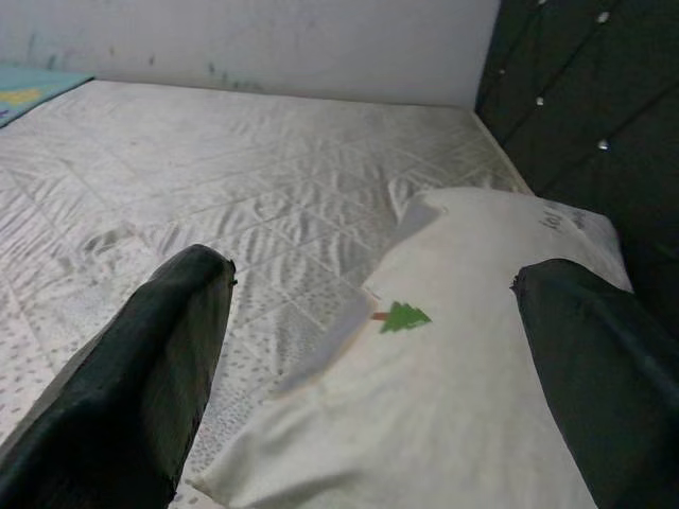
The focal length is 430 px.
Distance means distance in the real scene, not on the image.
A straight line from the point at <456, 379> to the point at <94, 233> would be 634 mm long.
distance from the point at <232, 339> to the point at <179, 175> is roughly 473 mm
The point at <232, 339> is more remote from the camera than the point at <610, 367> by 494 mm.
